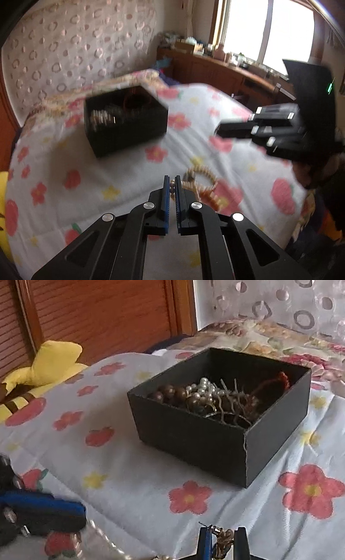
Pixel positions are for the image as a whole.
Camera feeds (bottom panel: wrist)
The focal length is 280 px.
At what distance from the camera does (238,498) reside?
20.8 cm

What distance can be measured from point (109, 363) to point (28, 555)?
1.255 ft

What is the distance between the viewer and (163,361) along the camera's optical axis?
1.545 feet

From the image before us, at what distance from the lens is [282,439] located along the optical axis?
238 millimetres

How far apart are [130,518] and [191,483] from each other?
0.191 feet

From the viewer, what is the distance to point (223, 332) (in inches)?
51.01

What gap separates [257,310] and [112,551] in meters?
2.179

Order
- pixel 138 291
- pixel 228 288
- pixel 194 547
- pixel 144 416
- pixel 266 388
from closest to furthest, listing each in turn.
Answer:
1. pixel 194 547
2. pixel 144 416
3. pixel 266 388
4. pixel 138 291
5. pixel 228 288

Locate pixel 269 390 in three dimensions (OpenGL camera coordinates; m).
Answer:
(0.100, 0.033, -0.287)

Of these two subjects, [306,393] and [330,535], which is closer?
[330,535]

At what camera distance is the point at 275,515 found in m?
0.188

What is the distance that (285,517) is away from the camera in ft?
0.604

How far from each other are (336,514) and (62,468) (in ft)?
0.850

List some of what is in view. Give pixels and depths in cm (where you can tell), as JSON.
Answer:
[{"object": "black box", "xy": [224, 414]}, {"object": "yellow plush toy", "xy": [39, 372], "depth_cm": 70.5}]

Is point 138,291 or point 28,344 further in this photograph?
point 138,291

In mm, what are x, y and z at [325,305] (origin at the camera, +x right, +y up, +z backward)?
(1010, 850, -1666)

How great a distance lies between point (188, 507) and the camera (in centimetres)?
20.9

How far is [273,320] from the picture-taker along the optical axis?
1983 mm
